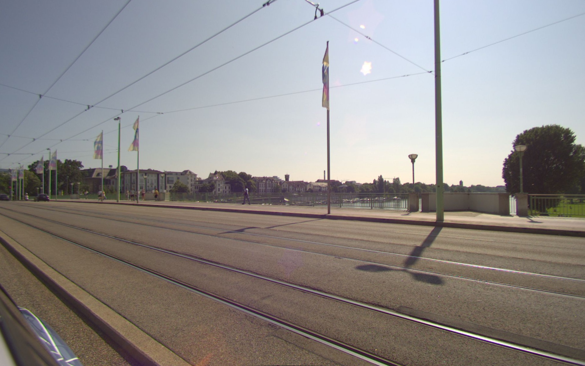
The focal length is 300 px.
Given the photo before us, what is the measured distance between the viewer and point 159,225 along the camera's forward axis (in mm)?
12098

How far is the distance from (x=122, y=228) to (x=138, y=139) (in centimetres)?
2765

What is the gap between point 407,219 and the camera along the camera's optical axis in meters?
14.1

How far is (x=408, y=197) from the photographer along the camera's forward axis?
19141 millimetres

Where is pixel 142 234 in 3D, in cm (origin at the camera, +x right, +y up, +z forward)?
(-456, -158, 950)

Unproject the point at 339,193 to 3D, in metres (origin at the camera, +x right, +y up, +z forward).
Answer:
(3.82, -0.85, 22.44)

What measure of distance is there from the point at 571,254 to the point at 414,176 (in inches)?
487

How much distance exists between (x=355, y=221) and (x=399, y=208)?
570cm

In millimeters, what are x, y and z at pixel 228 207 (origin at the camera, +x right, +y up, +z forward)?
(-4966, -2079, 25356)

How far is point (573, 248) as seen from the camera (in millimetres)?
7593

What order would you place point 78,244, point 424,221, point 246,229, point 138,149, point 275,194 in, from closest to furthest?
point 78,244
point 246,229
point 424,221
point 275,194
point 138,149

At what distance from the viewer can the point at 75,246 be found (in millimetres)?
7569

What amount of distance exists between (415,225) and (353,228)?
3.49 metres

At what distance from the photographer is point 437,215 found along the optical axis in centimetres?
1548

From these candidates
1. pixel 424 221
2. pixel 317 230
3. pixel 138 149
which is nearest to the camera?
pixel 317 230

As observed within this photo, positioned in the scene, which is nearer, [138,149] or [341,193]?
[341,193]

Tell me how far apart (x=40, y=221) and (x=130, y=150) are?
2222 centimetres

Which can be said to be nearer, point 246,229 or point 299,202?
point 246,229

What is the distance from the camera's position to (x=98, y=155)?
43085 mm

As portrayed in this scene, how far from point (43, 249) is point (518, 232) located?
48.4 ft

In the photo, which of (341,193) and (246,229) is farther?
(341,193)

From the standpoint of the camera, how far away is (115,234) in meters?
9.71

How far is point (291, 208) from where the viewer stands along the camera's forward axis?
22.9 m
